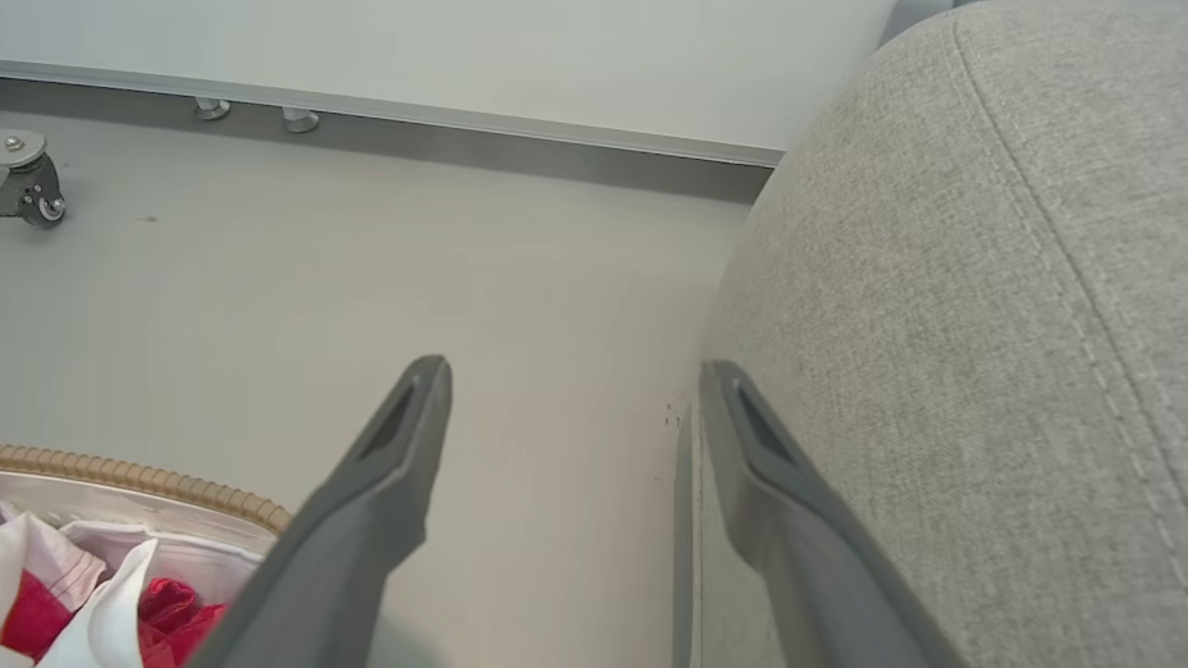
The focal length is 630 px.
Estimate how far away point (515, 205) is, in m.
0.625
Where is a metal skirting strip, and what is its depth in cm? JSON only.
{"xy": [594, 136], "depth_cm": 59.0}
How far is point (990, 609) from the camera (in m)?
0.119
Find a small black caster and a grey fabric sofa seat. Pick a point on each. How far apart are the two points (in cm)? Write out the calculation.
Small black caster: at (31, 200), depth ≈ 55.2 cm
Grey fabric sofa seat: at (1043, 315), depth ≈ 13.9 cm
Offset in the image plane ≈ 58.7 cm
Depth offset = 55.2 - 13.9 = 41.3 cm
Total distance = √(offset in the image plane² + depth offset²) = √(58.7² + 41.3²) = 71.8 cm
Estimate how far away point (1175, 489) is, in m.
0.107
